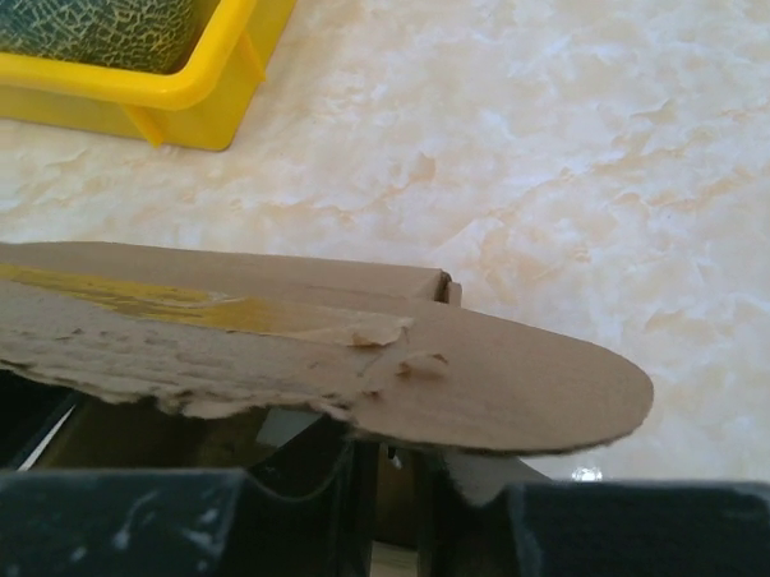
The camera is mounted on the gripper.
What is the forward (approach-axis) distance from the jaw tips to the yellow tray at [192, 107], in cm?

approximately 16.5 cm

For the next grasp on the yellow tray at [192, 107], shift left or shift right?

left

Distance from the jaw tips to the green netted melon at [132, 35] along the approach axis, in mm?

approximately 193 mm

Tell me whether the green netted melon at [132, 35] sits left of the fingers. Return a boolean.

true

